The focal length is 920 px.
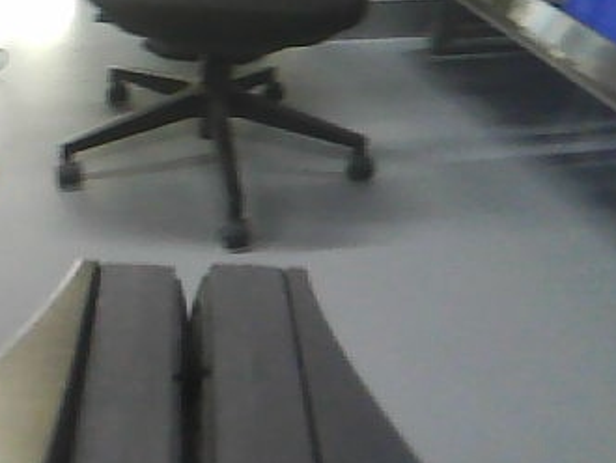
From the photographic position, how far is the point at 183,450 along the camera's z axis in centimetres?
8.8

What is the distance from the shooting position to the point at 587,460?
1347 mm

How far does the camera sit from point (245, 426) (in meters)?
0.091

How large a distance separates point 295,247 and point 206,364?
61.72 inches

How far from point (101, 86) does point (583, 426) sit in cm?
126.6

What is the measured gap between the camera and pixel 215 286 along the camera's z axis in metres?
0.116

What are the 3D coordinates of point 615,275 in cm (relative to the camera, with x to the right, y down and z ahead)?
(52.8, 7.0, 174.3)

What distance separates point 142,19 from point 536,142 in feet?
3.493

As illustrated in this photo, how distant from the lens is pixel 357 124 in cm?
212.1

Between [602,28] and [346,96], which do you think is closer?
[602,28]

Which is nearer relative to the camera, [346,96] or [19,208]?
[19,208]

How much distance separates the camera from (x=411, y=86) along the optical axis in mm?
2338

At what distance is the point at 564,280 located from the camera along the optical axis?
1.707 m

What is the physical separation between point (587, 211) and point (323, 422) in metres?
1.910

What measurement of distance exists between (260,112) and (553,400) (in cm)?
74.4

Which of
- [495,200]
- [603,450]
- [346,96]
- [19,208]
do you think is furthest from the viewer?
[346,96]

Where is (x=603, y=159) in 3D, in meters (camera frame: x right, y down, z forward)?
(0.635, -0.163, 2.134)

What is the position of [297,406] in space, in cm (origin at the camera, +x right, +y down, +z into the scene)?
(-0.1, 1.7, 9.5)

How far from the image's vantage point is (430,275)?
1.656 m

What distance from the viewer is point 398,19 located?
2.496 m

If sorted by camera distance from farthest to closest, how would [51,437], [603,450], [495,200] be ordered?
1. [495,200]
2. [603,450]
3. [51,437]

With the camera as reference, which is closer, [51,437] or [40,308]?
[51,437]

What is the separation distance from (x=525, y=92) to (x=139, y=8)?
1263 mm
